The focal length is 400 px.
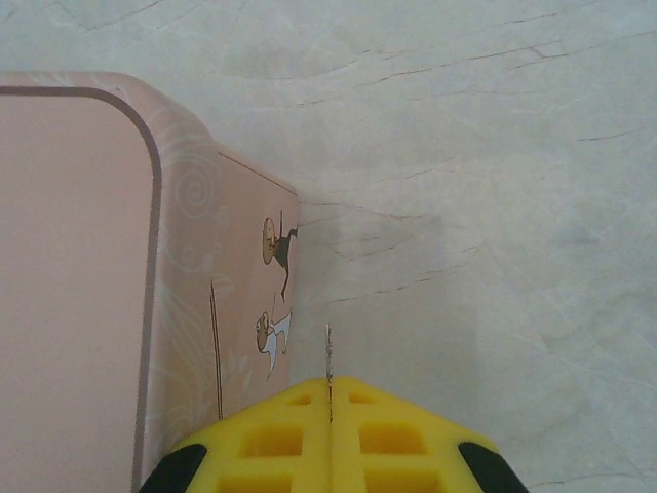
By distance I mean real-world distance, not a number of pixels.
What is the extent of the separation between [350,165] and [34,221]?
9.6 centimetres

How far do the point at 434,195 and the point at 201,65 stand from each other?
0.098m

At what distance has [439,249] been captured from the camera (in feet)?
0.441

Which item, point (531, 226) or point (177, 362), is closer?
point (177, 362)

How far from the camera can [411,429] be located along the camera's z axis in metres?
0.070

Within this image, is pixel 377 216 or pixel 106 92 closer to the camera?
pixel 106 92

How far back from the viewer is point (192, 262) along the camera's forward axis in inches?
2.80

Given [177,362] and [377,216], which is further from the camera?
[377,216]

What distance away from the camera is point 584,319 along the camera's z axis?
12.6 centimetres

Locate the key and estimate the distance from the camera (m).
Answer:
(329,354), 0.141 m

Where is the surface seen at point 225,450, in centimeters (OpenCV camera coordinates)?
(-1.6, 3.2, 6.3)

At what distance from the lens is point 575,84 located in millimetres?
127

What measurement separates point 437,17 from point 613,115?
64 millimetres

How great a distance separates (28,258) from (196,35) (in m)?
0.115

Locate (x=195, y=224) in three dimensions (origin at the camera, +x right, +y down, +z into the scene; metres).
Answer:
(-0.023, -0.004, 0.071)

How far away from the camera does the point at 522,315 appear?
5.11 inches

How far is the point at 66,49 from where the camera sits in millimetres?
160

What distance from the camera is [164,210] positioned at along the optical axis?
6.4 centimetres
